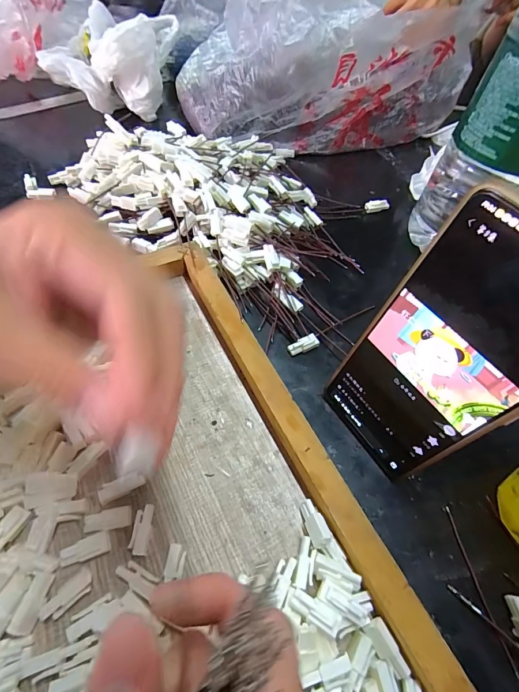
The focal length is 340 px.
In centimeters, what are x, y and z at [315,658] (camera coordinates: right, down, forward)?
(2.7, 14.9, 16.1)

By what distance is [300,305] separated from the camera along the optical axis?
29.6 cm

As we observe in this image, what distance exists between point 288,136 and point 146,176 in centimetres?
20.6

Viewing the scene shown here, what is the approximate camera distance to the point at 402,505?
0.219 meters

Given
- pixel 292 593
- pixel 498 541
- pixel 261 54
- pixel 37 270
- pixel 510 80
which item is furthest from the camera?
pixel 261 54

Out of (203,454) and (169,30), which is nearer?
(203,454)

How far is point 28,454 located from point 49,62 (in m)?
0.492

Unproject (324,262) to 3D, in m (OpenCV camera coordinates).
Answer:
(0.064, -0.083, 0.333)

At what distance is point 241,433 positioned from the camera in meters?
0.234

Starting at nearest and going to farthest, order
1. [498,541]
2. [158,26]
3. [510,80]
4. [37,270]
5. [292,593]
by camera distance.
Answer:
[37,270]
[292,593]
[498,541]
[510,80]
[158,26]

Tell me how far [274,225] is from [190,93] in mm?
259

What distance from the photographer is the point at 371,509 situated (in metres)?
0.218

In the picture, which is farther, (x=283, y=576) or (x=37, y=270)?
(x=283, y=576)

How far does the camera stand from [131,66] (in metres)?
0.418

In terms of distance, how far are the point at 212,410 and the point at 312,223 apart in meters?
0.235

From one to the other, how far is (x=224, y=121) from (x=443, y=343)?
39.2 cm

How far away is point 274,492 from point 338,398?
0.261 feet

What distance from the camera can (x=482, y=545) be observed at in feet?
0.698

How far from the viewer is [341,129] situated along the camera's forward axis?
0.447 meters

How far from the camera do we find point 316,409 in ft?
0.827

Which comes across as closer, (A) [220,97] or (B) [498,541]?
(B) [498,541]

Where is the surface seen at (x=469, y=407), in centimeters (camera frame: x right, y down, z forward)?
(10.4, 3.1, 16.8)

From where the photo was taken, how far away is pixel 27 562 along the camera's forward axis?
0.177 meters
